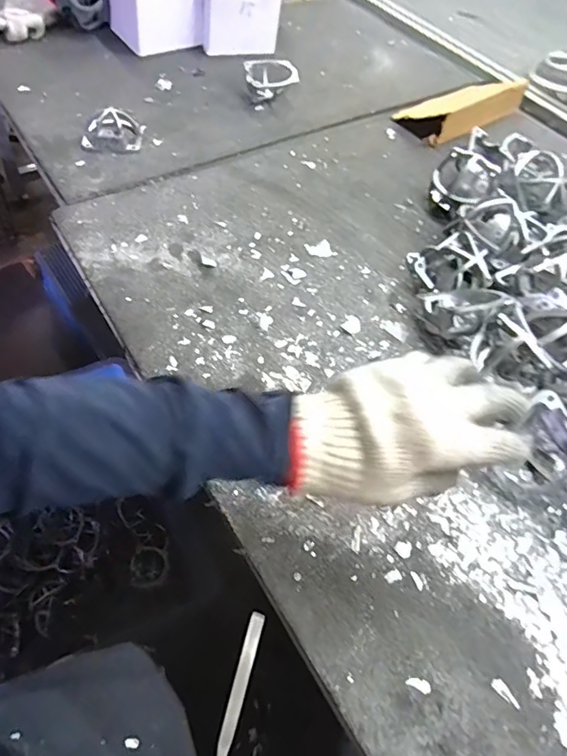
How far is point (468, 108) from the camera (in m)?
0.797
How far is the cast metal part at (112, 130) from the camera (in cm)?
72.1
